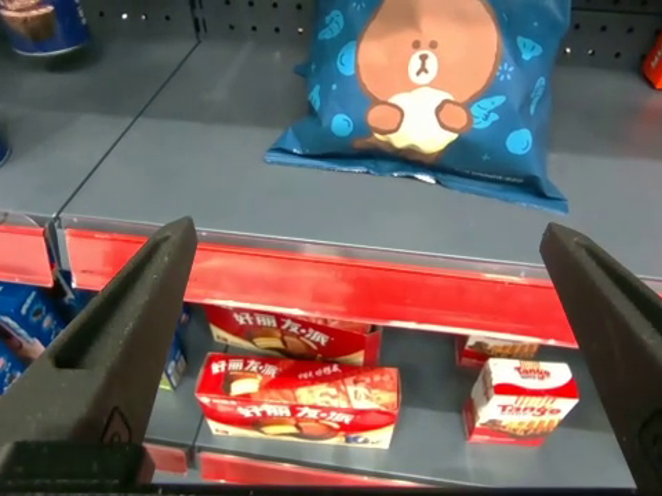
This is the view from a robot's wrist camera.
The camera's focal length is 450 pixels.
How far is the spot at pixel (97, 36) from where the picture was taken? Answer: 490 mm.
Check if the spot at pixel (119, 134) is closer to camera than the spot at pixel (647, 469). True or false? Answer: False.
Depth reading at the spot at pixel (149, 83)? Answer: 417 mm.
